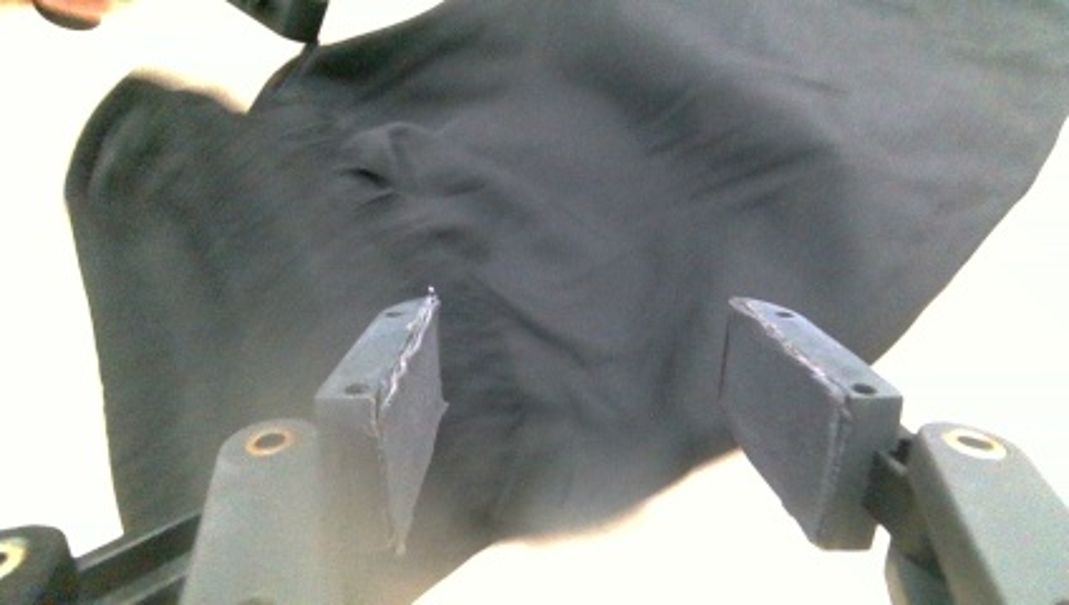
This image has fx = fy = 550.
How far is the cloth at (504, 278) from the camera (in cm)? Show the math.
Actual size: about 31.9 cm
Edges: (84, 278), (951, 278)
Size in the image = 951 - 84 = 867 px
Distance = focal length * actual size / size in the image = 550 * 31.9 / 867 = 20.2 cm
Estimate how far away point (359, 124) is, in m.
0.25
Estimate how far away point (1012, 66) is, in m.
0.22
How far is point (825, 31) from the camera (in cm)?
24.3
